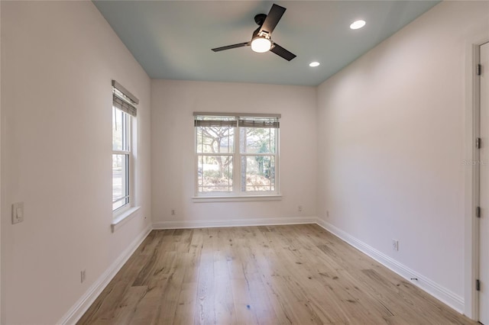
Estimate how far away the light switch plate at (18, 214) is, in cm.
128.7
